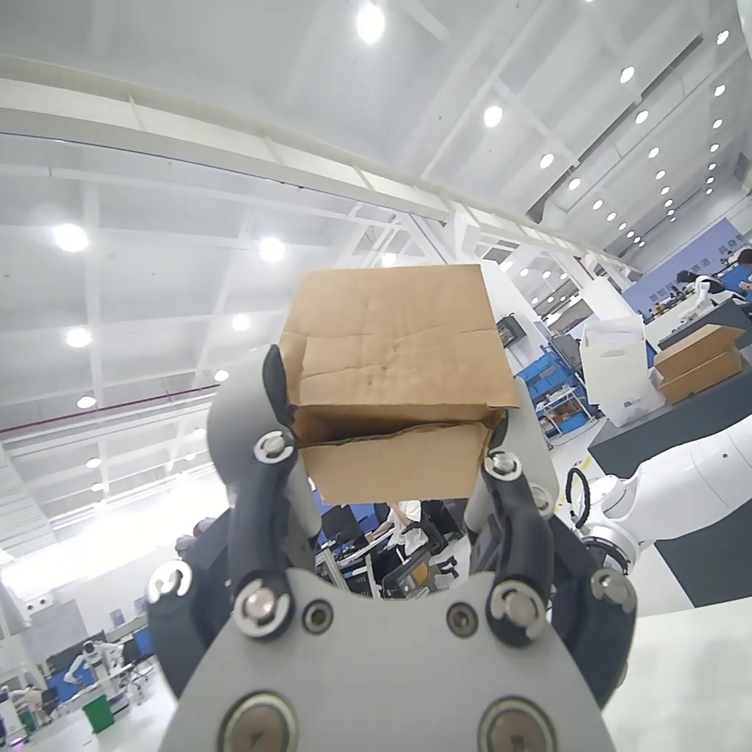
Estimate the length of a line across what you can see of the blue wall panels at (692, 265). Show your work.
Real size ≈ 240.5 cm
Endpoints: (633, 308), (739, 232)
Size in the image = √((739 − 633)² + (308 − 232)²) = 130 px
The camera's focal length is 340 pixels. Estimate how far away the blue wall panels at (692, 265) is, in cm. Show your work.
Distance from the camera = focal length × real size / size in the image = 340 × 240.5 / 130 = 629.0 cm
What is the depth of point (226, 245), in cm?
549.3
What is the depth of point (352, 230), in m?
6.693
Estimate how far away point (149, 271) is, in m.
5.108
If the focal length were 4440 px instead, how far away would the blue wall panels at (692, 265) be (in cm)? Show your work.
Distance from the camera = focal length × real size / size in the image = 4440 × 240.5 / 130 = 8214.0 cm
